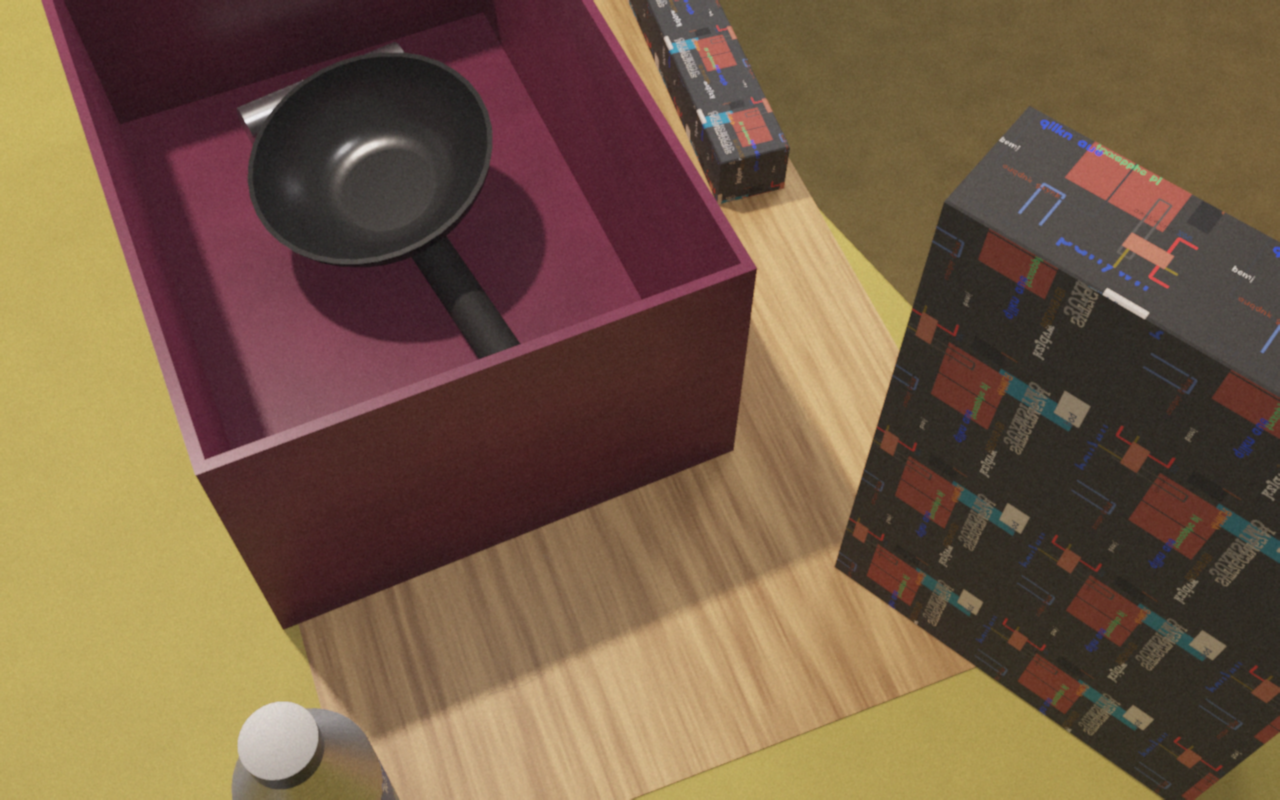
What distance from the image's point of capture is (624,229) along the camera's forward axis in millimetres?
807

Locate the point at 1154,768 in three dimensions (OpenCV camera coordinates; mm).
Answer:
(245, 175, 664)

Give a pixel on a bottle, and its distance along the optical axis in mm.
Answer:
(306, 758), 522 mm

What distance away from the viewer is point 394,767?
2.248 feet

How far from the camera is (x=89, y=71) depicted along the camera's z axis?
79.7 centimetres

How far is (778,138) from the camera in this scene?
845 mm

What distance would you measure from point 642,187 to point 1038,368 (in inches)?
11.40

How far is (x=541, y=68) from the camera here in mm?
854

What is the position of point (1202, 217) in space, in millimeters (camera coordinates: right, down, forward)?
(193, -62, 478)

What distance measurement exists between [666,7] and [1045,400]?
1.565ft

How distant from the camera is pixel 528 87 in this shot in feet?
2.968

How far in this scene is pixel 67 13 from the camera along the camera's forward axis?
79.9 cm

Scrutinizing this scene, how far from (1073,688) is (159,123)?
25.48 inches

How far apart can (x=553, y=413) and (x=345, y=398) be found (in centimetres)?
18.2

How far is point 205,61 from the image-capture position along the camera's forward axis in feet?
2.904

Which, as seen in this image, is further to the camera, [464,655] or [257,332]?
[257,332]

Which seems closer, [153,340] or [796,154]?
[153,340]

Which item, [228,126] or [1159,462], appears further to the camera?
[228,126]
